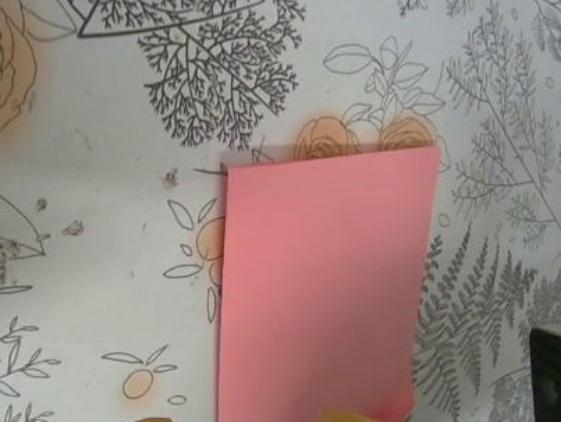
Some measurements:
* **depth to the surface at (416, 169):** 20 centimetres
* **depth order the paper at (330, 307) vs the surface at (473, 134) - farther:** the surface at (473, 134)
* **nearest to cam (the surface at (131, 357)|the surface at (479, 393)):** the surface at (131, 357)
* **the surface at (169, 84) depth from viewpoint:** 13 centimetres
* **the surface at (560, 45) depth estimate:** 25 centimetres
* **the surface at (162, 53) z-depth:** 12 centimetres
